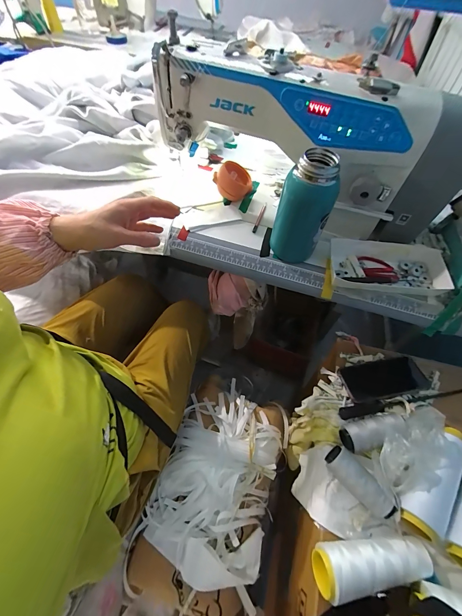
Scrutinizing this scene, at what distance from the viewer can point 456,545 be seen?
394mm

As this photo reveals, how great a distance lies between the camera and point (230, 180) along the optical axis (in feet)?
1.728

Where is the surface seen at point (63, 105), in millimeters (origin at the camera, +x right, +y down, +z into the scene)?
(-394, -478, 645)

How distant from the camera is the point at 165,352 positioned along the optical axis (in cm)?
57.9

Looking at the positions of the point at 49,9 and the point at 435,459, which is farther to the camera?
the point at 49,9

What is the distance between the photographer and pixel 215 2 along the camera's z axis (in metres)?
1.103

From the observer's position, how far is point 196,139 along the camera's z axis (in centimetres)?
51.2

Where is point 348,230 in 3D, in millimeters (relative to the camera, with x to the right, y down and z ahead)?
(225, -148, 526)

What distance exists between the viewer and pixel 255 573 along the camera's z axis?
0.463m

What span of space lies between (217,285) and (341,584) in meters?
0.557

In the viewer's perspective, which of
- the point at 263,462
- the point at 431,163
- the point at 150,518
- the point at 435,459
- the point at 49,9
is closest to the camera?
the point at 431,163

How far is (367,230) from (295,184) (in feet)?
0.657

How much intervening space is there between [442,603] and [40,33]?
6.162 ft

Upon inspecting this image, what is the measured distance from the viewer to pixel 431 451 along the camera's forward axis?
1.447 feet

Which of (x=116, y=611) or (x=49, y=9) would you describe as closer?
(x=116, y=611)

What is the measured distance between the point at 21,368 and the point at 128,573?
47.8 cm

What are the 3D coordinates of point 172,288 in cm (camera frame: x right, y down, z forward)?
(-29.8, -10.1, 139.4)

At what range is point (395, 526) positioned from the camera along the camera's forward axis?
432 millimetres

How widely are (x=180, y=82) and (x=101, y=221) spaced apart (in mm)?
261

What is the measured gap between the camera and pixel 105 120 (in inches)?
25.40

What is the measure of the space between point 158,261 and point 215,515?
1055mm

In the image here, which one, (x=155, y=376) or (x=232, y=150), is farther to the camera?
(x=232, y=150)

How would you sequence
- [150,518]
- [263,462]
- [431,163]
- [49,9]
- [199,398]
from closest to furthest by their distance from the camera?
1. [431,163]
2. [150,518]
3. [263,462]
4. [199,398]
5. [49,9]
